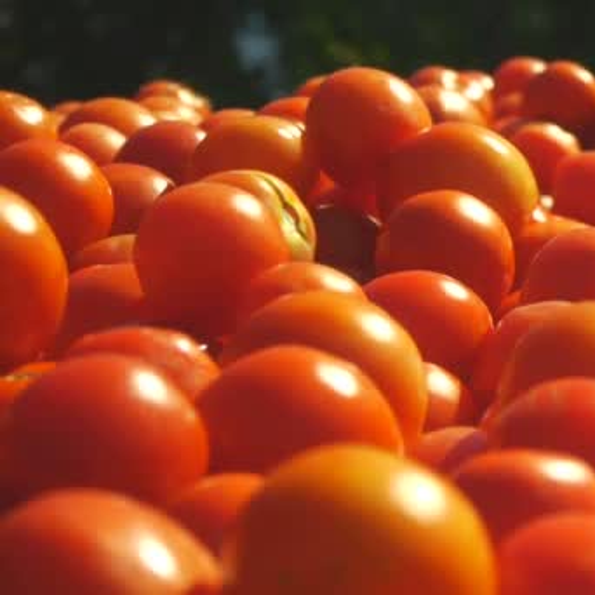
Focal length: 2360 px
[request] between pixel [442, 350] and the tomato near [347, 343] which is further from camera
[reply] pixel [442, 350]
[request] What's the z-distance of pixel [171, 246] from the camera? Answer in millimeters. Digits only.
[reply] 811
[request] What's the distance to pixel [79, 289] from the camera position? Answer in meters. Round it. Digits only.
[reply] 0.83
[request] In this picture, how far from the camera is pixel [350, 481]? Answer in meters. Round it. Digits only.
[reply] 0.58
